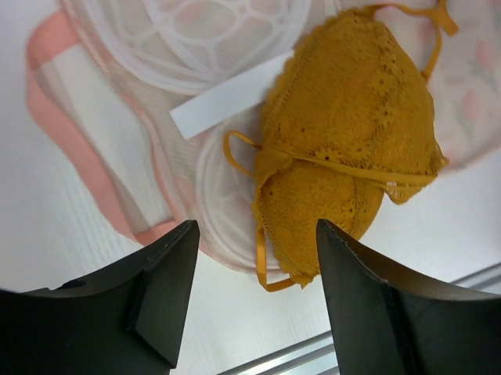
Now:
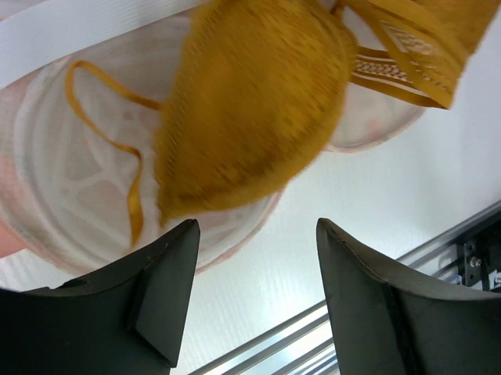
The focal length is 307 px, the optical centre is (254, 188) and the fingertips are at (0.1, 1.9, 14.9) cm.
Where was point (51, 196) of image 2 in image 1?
[211, 207]
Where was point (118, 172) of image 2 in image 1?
[248, 190]
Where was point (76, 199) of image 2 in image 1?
[223, 209]
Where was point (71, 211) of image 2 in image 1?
[221, 217]
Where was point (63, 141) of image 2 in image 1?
[220, 172]
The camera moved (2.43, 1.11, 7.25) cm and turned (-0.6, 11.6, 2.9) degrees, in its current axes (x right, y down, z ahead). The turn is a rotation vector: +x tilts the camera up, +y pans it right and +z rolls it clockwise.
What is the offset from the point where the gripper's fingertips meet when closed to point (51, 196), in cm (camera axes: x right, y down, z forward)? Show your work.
Match in image 1: (211, 207)
Lens distortion: small
With the camera's turn undone = (211, 207) rotated by (0.6, -11.6, -2.9) degrees = (146, 209)
Shift in x = 146 − 51 = 95 px
Pixels from centre = 146 − 254 = -108 px
Depth = (focal length × move right − pixels from centre × move ahead) / shift = (307 × 2.43 − (-108) × 7.25) / 95 = (746.01 − (-783)) / 95 = 1529.01 / 95 = 16.1 cm
Right of the camera ≈ -10.8 cm
Down from the camera ≈ 0.4 cm
From the fingertips = (right, down, depth) − fingertips = (-10.8, 0.4, 16.1) − (0.1, 1.9, 14.9) = (-10.9, -1.5, 1.2) cm
Between the fingers? no
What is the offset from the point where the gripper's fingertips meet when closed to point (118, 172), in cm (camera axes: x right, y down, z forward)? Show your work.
Match in image 1: (248, 190)
Lens distortion: small
With the camera's turn undone = (248, 190) rotated by (0.6, -11.6, -2.9) degrees = (185, 189)
Shift in x = 185 − 118 = 67 px
Pixels from centre = 185 − 254 = -69 px
Depth = (focal length × move right − pixels from centre × move ahead) / shift = (307 × 2.43 − (-69) × 7.25) / 67 = (746.01 − (-500.25)) / 67 = 1246.26 / 67 = 18.6 cm
Right of the camera = (x − centre x) × depth / focal length = (118 − 254) × 18.6 / 307 = -8.2 cm
Down from the camera = (y − centre y) × depth / focal length = (172 − 188) × 18.6 / 307 = -1.0 cm
From the fingertips = (right, down, depth) − fingertips = (-8.2, -1.0, 18.6) − (0.1, 1.9, 14.9) = (-8.3, -2.9, 3.7) cm
Between the fingers? no
